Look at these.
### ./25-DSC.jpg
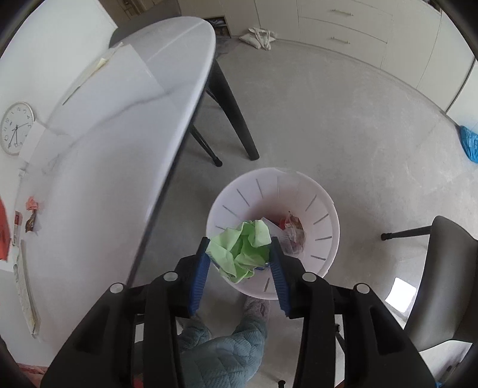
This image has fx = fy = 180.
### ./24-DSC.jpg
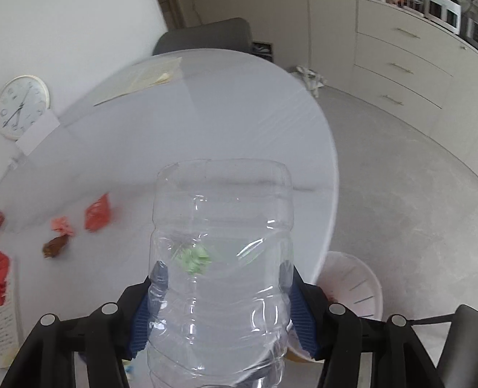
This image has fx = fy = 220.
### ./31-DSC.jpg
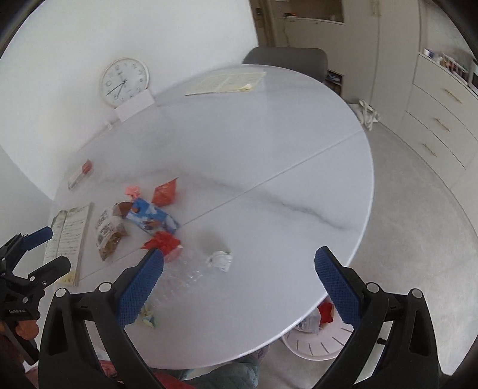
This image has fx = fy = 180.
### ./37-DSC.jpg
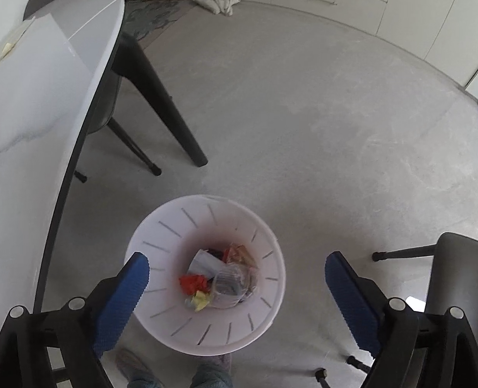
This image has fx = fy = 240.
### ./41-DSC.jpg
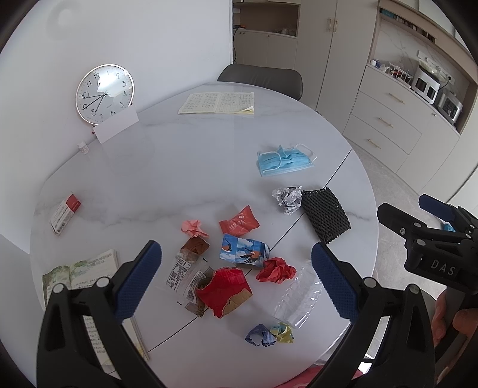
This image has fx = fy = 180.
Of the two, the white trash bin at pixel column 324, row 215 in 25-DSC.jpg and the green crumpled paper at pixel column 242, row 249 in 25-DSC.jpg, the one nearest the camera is the green crumpled paper.
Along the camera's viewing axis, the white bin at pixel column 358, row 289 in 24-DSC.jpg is 47.4 cm out.
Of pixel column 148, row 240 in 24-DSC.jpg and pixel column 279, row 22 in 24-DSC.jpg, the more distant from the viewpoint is pixel column 279, row 22 in 24-DSC.jpg.
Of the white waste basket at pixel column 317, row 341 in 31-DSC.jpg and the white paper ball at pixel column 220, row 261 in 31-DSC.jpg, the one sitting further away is the white waste basket.
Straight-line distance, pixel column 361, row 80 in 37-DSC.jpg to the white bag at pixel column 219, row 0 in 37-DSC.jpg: 117.4 cm.
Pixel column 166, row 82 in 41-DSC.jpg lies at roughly 70.2 cm from the camera.
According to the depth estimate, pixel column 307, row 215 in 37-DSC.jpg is 87.7 cm from the camera.
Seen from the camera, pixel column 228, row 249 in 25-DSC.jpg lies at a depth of 11.1 cm.
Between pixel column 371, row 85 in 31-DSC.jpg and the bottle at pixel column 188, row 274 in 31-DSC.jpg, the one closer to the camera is the bottle at pixel column 188, row 274 in 31-DSC.jpg.
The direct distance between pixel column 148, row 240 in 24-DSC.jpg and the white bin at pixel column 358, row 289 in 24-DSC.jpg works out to 50.2 cm.
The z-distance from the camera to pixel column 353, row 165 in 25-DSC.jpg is 83.4 cm.
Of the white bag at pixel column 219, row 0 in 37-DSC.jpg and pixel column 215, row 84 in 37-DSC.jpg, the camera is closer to pixel column 215, row 84 in 37-DSC.jpg.
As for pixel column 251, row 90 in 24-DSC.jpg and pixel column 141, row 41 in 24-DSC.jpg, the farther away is pixel column 141, row 41 in 24-DSC.jpg.
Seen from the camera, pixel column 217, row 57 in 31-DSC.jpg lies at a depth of 76.3 cm.
